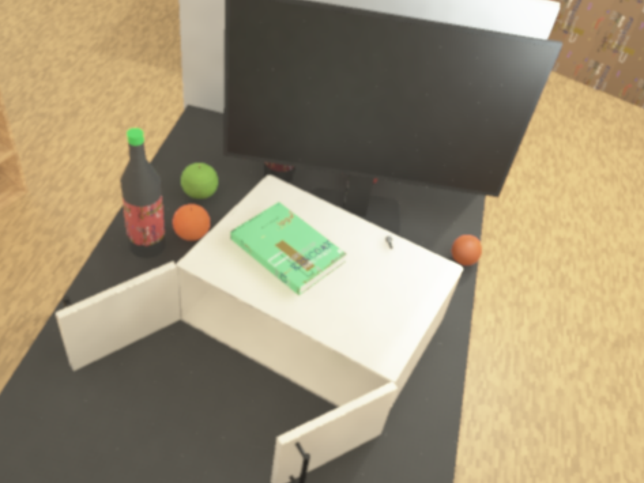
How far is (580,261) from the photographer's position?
8.623 ft

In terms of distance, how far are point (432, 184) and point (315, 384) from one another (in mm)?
523

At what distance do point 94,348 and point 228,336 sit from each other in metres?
0.25

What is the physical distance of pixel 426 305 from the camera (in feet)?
4.14

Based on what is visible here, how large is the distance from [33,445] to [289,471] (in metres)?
0.43

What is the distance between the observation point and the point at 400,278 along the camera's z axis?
51.19 inches

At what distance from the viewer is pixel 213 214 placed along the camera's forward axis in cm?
158.9

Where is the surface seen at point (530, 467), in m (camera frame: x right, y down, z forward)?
(0.617, 0.669, 2.003)

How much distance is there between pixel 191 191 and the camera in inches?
61.98

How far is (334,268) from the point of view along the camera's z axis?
4.249 feet

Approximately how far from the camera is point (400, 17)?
1.26 metres

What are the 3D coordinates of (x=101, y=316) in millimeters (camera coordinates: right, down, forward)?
(-386, 132, 1217)

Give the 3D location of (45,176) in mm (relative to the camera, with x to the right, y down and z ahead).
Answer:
(-1027, -241, 2616)

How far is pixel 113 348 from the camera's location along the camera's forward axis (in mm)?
1299

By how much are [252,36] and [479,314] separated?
1.42 m

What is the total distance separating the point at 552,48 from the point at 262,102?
0.56m

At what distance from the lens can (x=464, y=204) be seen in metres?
1.71
